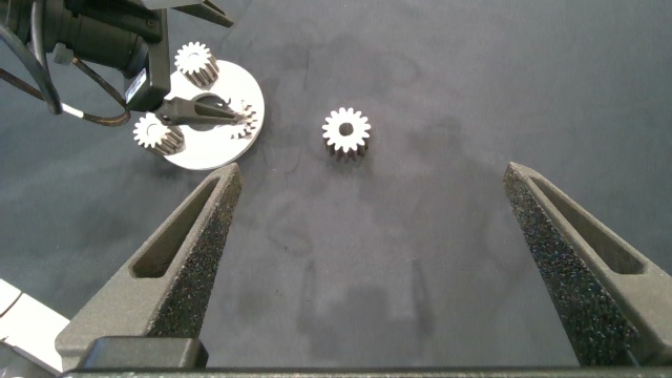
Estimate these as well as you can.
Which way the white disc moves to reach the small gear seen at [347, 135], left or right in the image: right.
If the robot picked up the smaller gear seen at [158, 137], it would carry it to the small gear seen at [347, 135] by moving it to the right in the frame.
